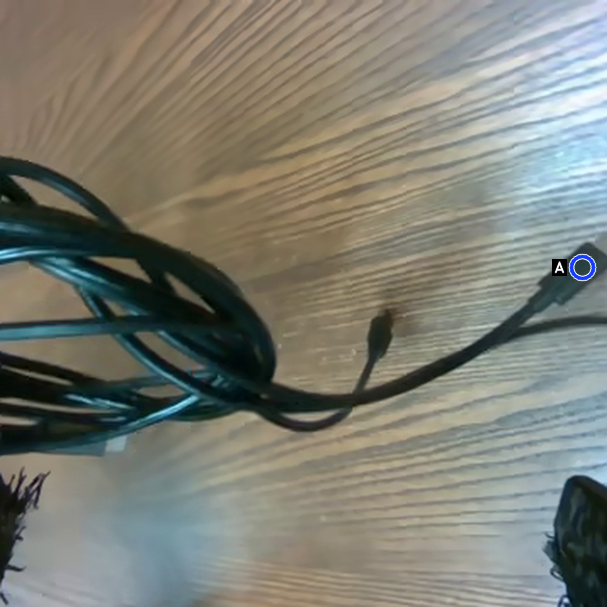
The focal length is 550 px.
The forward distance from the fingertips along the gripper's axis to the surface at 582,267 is 6.7 inches.
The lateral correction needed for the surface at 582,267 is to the right.
